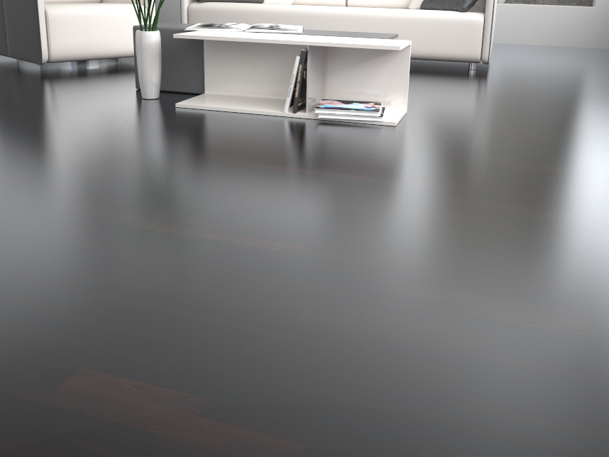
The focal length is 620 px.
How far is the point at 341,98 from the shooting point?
9.01 ft

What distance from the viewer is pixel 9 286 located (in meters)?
1.16

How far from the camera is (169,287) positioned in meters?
1.16

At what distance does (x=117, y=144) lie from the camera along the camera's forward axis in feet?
6.87

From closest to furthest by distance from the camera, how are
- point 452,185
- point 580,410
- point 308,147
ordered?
1. point 580,410
2. point 452,185
3. point 308,147

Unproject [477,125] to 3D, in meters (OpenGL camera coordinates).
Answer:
(0.70, 0.42, -2.48)

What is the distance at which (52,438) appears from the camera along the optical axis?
81 cm

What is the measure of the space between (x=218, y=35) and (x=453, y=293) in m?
1.79

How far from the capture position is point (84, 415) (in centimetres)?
85

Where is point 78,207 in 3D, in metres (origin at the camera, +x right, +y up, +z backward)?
(-0.55, 0.05, -1.54)

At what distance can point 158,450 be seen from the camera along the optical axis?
0.79m

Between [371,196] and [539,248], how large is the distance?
0.46m

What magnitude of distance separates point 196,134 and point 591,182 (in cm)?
132

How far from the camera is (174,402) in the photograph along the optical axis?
0.87 meters

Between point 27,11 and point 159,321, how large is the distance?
3.05 metres

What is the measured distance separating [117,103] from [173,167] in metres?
1.05

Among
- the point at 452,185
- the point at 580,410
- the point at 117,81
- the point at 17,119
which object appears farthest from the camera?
the point at 117,81

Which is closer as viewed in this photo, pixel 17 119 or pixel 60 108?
pixel 17 119

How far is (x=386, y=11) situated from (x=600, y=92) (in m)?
1.47

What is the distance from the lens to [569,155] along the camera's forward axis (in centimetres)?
208

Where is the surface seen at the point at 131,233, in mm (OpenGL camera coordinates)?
(-378, -8, -1396)

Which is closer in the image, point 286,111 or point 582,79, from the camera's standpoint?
point 286,111

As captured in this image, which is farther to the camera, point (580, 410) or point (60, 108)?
point (60, 108)
